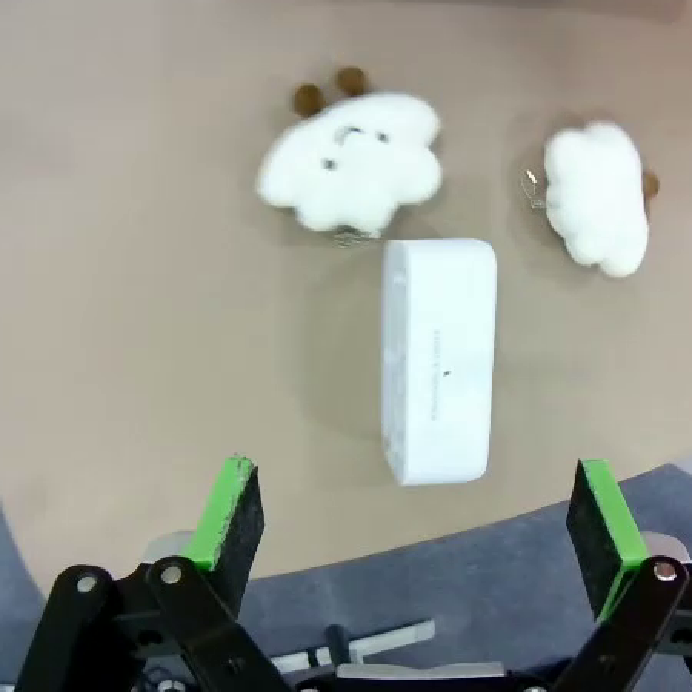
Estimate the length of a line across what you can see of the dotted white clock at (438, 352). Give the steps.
Real span: about 13.0 cm
Endpoints: (436, 484), (440, 241)
Span in the image = sqrt((440 - 436)^2 + (484 - 241)^2) = 243 px
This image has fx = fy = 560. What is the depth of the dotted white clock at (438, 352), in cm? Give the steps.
Distance from the camera = focal length * real span / span in the image = 560 * 13.0 / 243 = 30.0 cm
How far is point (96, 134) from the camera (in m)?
0.285
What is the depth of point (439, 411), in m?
0.286
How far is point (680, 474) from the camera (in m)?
1.571
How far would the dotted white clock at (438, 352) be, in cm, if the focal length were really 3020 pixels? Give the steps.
Distance from the camera = focal length * real span / span in the image = 3020 * 13.0 / 243 = 161.6 cm
